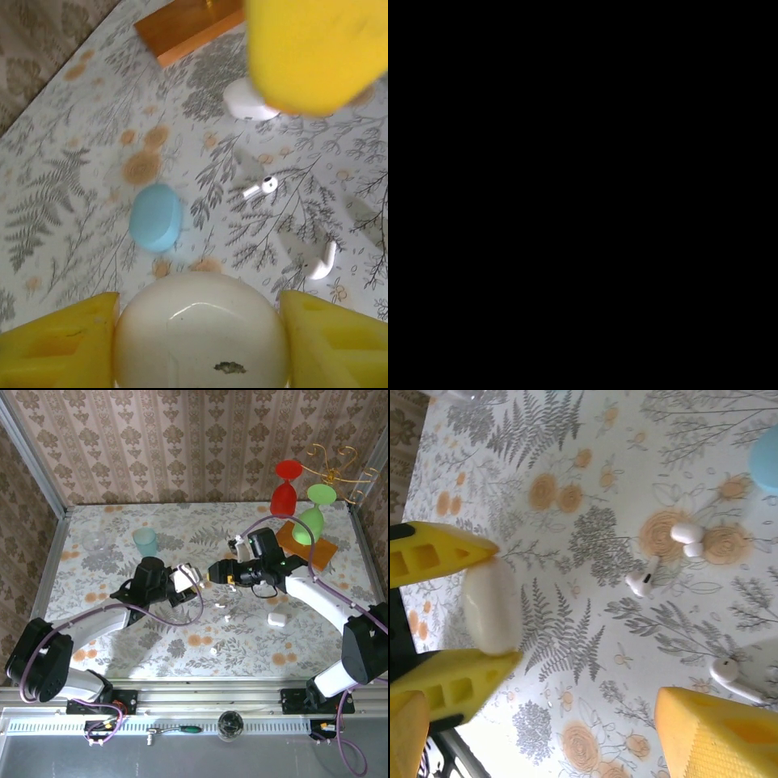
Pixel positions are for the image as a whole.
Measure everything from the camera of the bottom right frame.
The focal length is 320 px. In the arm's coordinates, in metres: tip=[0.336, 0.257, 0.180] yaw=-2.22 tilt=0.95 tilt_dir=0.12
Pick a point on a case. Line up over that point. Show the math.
Case: pixel (491, 604)
Going straight down, the gripper lands at: (708, 666)
Error right in the picture: about -0.040 m
Error up in the picture: about 0.035 m
Picture right, in the arm's axes = (cos(yaw), sin(yaw)) = (cos(-2.22), sin(-2.22)) = (-0.605, -0.797)
Picture up, in the arm's axes = (-sin(yaw), cos(yaw)) = (0.797, -0.605)
Move = error right * picture right + error up * picture up = -0.040 * (-0.605, -0.797) + 0.035 * (0.797, -0.605) = (0.052, 0.011) m
Goal = tip + move = (0.336, 0.257) + (0.052, 0.011) = (0.388, 0.268) m
Length of the move = sqrt(0.052^2 + 0.011^2) = 0.053 m
Lined up already (within 0.02 m)? 0.053 >= 0.02, so no
